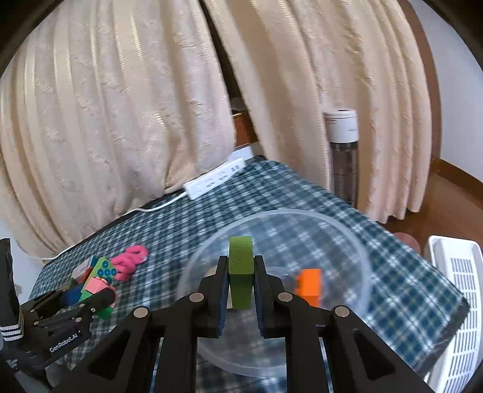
the olive block at <241, 272>-the orange block at <309, 286> closer to camera ... the olive block
